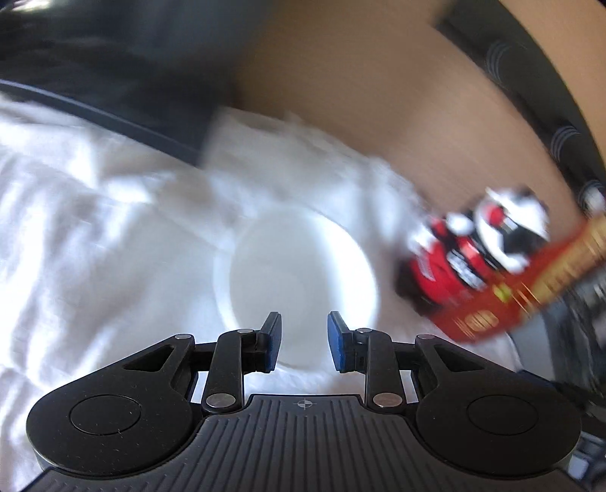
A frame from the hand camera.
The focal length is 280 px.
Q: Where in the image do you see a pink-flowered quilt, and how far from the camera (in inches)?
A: I don't see a pink-flowered quilt.
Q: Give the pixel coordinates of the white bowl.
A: (299, 273)
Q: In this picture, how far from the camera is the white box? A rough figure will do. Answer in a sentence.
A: This photo doesn't show any white box.
